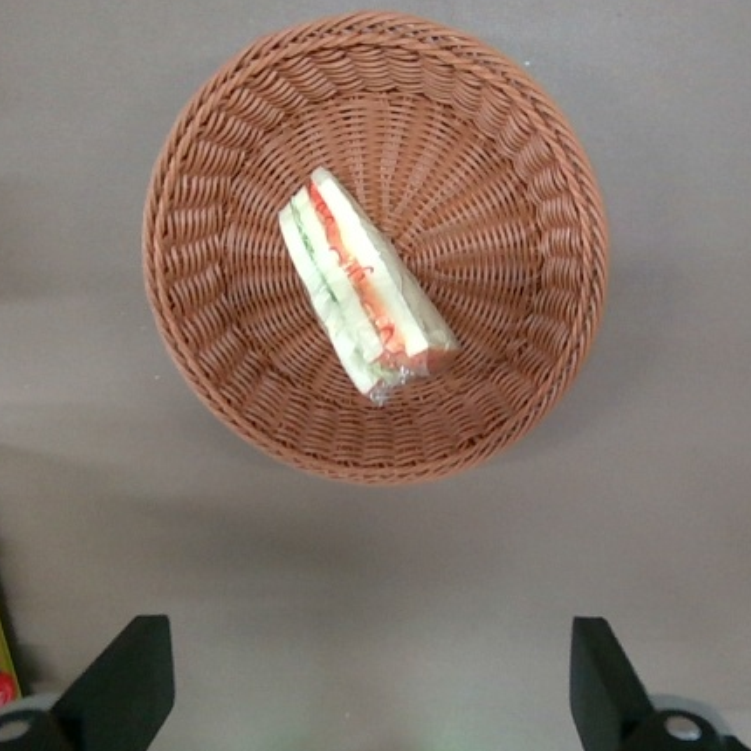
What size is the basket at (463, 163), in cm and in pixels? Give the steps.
Real size ≈ 28.8 cm
Edge pixels: (207, 82), (542, 416)
Size in pixels = sqrt((542 - 207)^2 + (416 - 82)^2) = 473 px
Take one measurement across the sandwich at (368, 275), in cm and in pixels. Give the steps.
Real size ≈ 5.7 cm
Edge pixels: (317, 312), (397, 256)
Size in pixels = sqrt((397 - 317)^2 + (312 - 256)^2) = 98 px
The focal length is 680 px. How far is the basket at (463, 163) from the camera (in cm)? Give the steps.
Distance from the camera = focal length * real size / size in pixels = 680 * 28.8 / 473 = 41.4 cm
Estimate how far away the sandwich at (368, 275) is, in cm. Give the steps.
Distance from the camera = focal length * real size / size in pixels = 680 * 5.7 / 98 = 39.6 cm
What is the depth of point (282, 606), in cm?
58.7
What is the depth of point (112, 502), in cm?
55.5
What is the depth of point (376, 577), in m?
0.574
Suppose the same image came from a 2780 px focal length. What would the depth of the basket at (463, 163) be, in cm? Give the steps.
Distance from the camera = focal length * real size / size in pixels = 2780 * 28.8 / 473 = 169.3 cm
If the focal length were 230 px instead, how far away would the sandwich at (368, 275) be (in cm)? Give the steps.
Distance from the camera = focal length * real size / size in pixels = 230 * 5.7 / 98 = 13.4 cm
